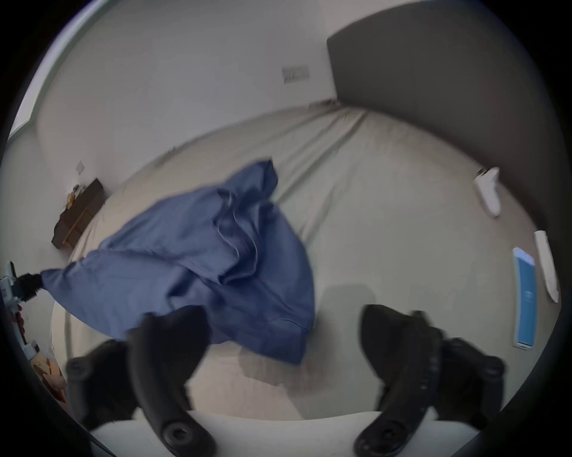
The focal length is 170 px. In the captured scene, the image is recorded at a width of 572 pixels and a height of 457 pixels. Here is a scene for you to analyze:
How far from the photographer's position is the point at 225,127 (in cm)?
75.5

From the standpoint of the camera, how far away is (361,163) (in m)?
0.249

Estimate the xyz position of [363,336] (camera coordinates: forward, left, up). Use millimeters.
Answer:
(103, -58, -82)

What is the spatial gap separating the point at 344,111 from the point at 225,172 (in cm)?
47.3

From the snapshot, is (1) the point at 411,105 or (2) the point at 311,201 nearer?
(2) the point at 311,201

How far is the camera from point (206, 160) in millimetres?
455

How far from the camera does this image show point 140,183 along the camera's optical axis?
61.9 cm

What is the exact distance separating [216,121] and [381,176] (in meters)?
1.158

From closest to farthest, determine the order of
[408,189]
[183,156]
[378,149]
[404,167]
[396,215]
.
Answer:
1. [396,215]
2. [408,189]
3. [404,167]
4. [378,149]
5. [183,156]

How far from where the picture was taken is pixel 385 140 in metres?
0.290

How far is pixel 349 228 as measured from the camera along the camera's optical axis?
0.173 meters

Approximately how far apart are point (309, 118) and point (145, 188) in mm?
686

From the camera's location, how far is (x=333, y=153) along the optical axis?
0.948 feet

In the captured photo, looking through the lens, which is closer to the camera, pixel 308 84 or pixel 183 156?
pixel 183 156

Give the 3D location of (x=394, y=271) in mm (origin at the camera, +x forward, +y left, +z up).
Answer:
(129, -98, -38)

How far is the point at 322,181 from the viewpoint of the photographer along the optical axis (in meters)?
0.238

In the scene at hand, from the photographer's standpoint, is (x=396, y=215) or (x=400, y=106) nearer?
(x=396, y=215)

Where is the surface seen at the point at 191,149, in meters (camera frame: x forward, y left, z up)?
(0.640, 0.432, 0.362)

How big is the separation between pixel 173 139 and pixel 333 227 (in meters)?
1.345

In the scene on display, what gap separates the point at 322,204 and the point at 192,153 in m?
0.636

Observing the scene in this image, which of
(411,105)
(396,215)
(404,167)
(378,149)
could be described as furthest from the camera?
(411,105)

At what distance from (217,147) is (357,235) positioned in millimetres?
547

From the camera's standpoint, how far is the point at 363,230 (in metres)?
0.167
